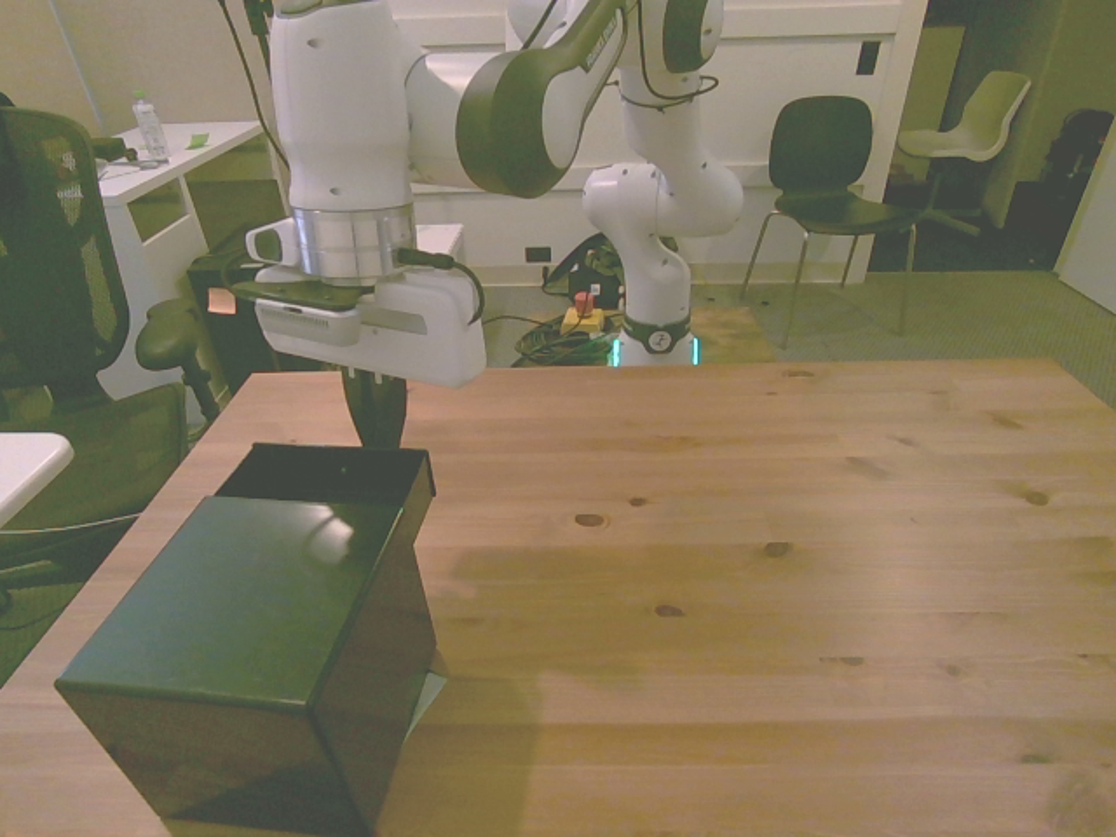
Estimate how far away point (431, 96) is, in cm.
47.7
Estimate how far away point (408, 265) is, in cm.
48.8
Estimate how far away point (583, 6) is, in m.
0.538
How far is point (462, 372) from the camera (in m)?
0.487
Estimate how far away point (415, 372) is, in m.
0.503
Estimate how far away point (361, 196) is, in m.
0.454
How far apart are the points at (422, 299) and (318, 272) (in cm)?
7.5
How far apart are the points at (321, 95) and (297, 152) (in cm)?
4.2
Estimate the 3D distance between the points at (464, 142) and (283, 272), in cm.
16.8
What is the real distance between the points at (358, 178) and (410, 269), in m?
0.069
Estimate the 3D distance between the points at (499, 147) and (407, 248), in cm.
9.6
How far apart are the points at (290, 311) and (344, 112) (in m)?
0.172
